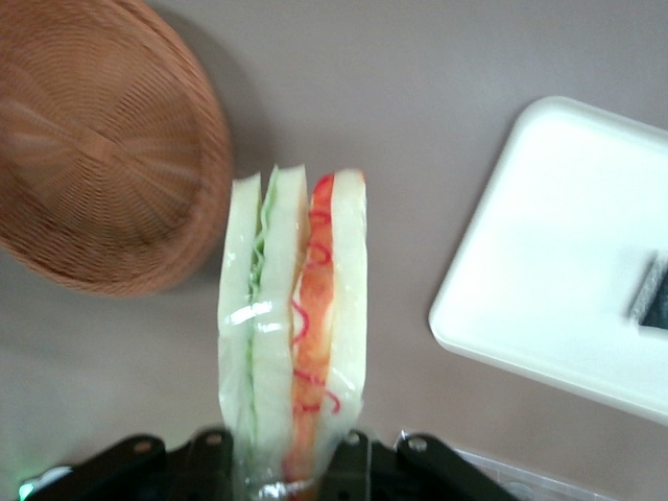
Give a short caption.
A robot gripper holds a wrapped sandwich between a wicker basket and a white tray.
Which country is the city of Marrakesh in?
Marrakesh is in Morocco.
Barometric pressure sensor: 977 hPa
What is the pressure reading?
977 hPa
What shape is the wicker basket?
Round
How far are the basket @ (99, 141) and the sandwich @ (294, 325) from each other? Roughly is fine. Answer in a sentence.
The estimated distance from the sandwich @ (294, 325) to the basket @ (99, 141) is 39 centimetres.
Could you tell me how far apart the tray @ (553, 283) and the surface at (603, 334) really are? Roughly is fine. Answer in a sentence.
A string stretched from the tray @ (553, 283) to the surface at (603, 334) would measure 8 centimetres.
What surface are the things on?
A plain grey surface
